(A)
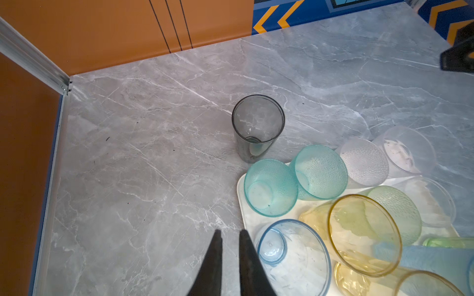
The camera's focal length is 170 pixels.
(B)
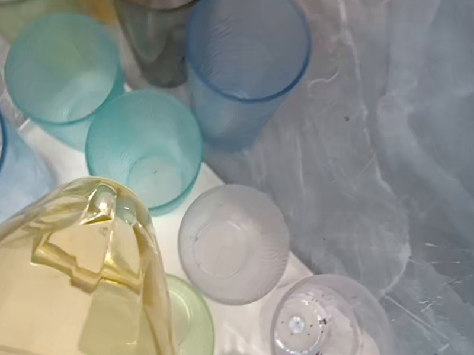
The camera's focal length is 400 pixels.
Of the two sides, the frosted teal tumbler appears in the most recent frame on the left.
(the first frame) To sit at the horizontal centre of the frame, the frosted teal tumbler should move left.
